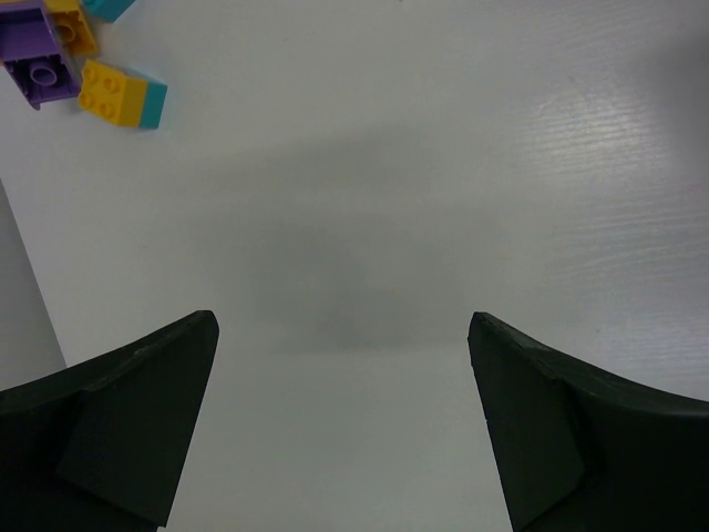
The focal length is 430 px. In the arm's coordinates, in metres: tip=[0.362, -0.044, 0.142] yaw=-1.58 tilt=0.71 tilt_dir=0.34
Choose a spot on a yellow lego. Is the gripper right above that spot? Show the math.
Yellow lego: pixel (112, 94)
Where the gripper would land: (410, 250)
Error right in the image ≈ -0.183 m
Error up in the image ≈ 0.099 m
Image right, in the arm's axes = (cos(yaw), sin(yaw)) = (cos(-1.58), sin(-1.58)) = (-0.009, -1.000)
Image up, in the arm's axes = (-sin(yaw), cos(yaw)) = (1.000, -0.009)
Move = error right * image right + error up * image up = -0.183 * (-0.009, -1.000) + 0.099 * (1.000, -0.009) = (0.101, 0.182) m
Target = tip + move = (0.362, -0.044) + (0.101, 0.182) = (0.463, 0.138) m
Distance to move = sqrt(0.101^2 + 0.182^2) = 0.208 m
Lined up (within 0.02 m)? 0.208 >= 0.02, so no
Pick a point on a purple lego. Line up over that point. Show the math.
Purple lego: pixel (38, 63)
Where the gripper would land: (410, 250)
Error right in the image ≈ -0.215 m
Error up in the image ≈ 0.115 m
Image right, in the arm's axes = (cos(yaw), sin(yaw)) = (cos(-1.58), sin(-1.58)) = (-0.009, -1.000)
Image up, in the arm's axes = (-sin(yaw), cos(yaw)) = (1.000, -0.009)
Move = error right * image right + error up * image up = -0.215 * (-0.009, -1.000) + 0.115 * (1.000, -0.009) = (0.117, 0.214) m
Target = tip + move = (0.362, -0.044) + (0.117, 0.214) = (0.479, 0.170) m
Distance to move = sqrt(0.117^2 + 0.214^2) = 0.244 m
Lined up before moving (within 0.02 m)? 0.244 >= 0.02, so no
